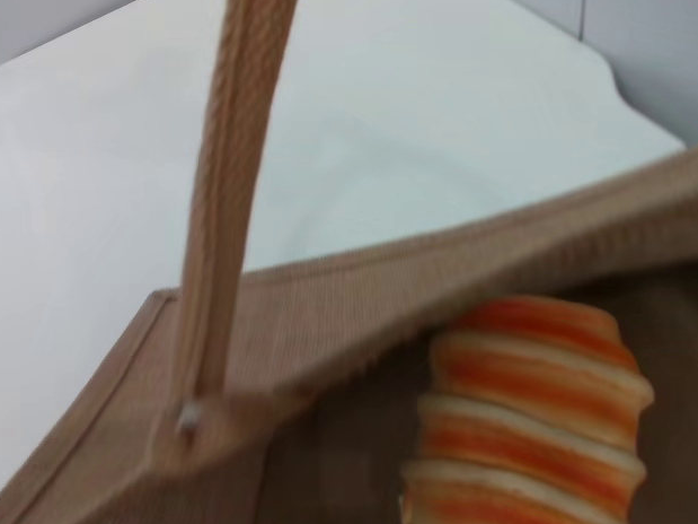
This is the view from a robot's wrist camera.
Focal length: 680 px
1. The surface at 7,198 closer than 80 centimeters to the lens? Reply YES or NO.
YES
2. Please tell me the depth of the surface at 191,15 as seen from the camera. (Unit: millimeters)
I'd estimate 629 millimeters.
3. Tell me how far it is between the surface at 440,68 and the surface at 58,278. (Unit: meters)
Somewhere around 0.302 meters.
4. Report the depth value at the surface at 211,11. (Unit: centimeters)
It's roughly 62.6 centimeters from the lens.
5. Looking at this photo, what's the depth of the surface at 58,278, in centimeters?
About 44.4 centimeters.
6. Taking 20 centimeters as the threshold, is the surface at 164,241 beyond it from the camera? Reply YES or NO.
YES
